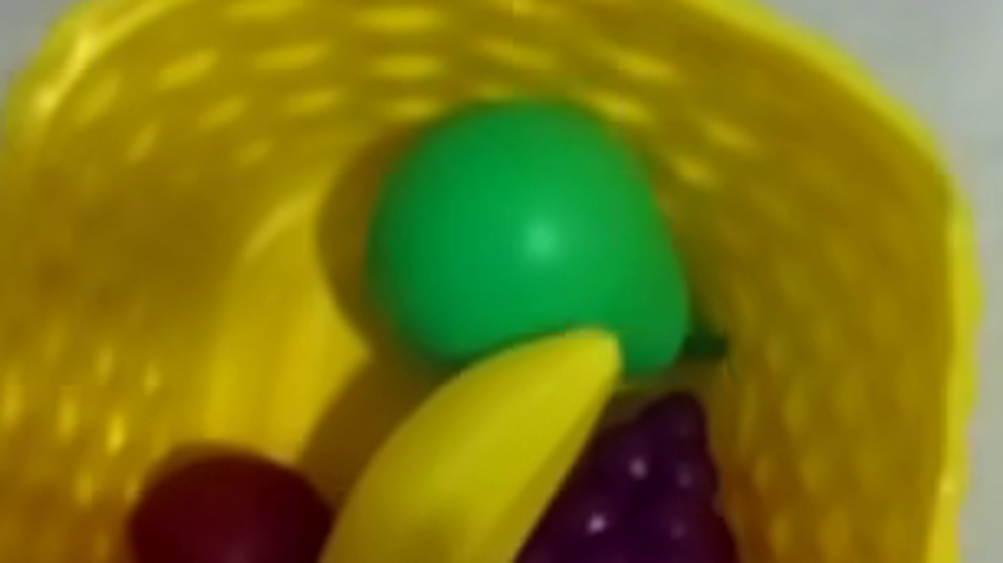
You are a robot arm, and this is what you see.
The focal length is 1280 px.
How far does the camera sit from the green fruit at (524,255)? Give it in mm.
284 millimeters
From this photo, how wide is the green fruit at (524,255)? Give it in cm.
7.1 centimeters
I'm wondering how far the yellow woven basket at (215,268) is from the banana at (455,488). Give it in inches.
4.0 inches
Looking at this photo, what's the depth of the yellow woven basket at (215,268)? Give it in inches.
12.8 inches
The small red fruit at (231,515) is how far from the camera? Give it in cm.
29.0 centimeters
